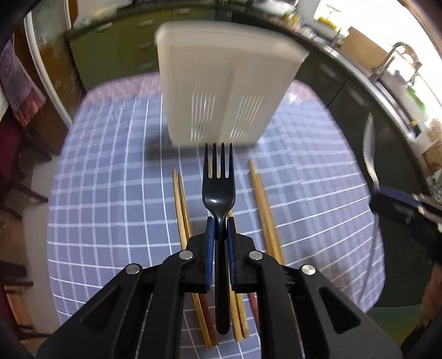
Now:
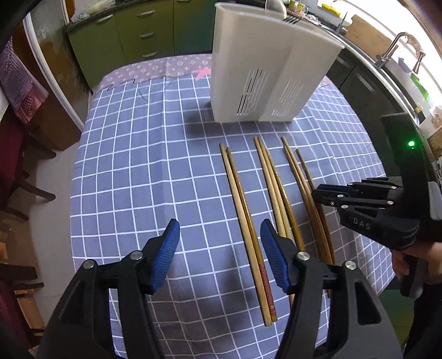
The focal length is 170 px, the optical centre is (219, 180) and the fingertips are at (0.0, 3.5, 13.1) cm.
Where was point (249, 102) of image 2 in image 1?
[201, 124]
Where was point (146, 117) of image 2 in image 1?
[114, 137]
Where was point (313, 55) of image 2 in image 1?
[265, 70]
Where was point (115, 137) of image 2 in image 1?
[87, 155]
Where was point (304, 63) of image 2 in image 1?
[256, 81]
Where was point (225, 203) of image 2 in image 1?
[170, 229]
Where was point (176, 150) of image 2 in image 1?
[134, 173]
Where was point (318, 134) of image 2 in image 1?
[287, 156]
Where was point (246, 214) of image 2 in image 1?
[188, 239]
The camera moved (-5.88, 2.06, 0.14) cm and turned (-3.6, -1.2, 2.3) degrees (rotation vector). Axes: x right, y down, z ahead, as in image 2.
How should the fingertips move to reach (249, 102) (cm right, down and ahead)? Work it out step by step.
In image 1: (201, 124)
Lens distortion: too large to triangulate
Depth ≈ 19.9 cm
Right of the camera ≈ 3.8 cm
Down from the camera ≈ -10.1 cm
From the fingertips = (right, down, depth) − fingertips = (3.8, -10.1, 19.9) − (0.0, 3.5, 13.1) = (3.8, -13.6, 6.8) cm
Is that point where the fingertips would close? no
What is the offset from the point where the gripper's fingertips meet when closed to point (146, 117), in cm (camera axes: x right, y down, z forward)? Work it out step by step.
In image 1: (114, 137)
Lens distortion: too large to triangulate
Depth ≈ 22.8 cm
Right of the camera ≈ -11.1 cm
Down from the camera ≈ -9.6 cm
From the fingertips = (right, down, depth) − fingertips = (-11.1, -9.6, 22.8) − (0.0, 3.5, 13.1) = (-11.1, -13.1, 9.7) cm
Is that point where the fingertips would close? no
